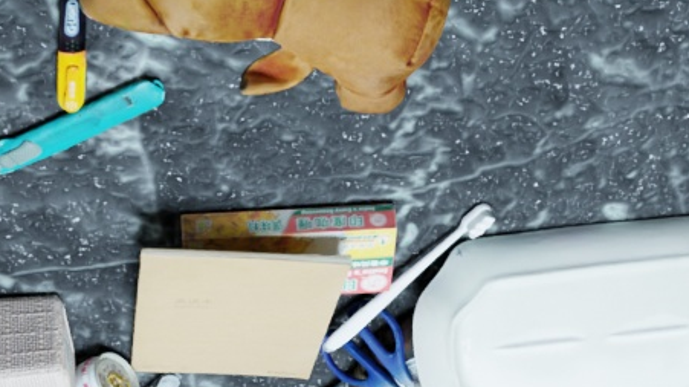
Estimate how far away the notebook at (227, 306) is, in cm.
107.4
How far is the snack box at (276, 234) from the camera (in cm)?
103.8
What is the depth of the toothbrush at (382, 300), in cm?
106.7
